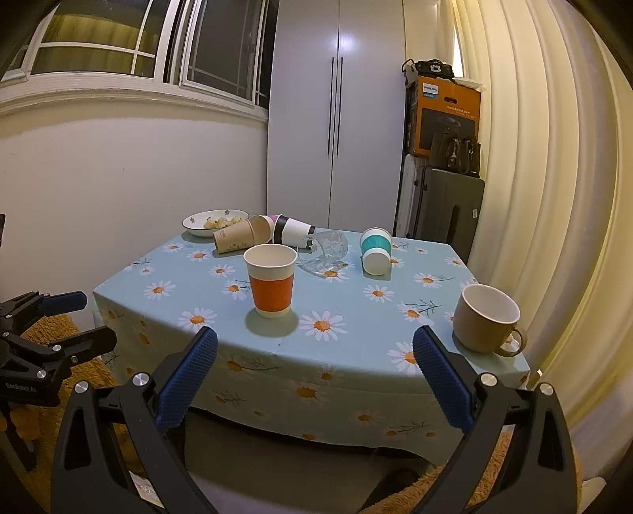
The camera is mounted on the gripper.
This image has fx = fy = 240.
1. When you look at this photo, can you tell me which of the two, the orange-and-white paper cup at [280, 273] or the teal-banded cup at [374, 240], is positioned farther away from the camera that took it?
the teal-banded cup
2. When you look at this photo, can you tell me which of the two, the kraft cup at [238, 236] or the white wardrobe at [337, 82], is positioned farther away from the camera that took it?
the white wardrobe
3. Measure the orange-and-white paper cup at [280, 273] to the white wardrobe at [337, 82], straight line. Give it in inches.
68.0 inches
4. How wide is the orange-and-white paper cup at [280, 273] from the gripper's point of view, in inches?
2.3 inches
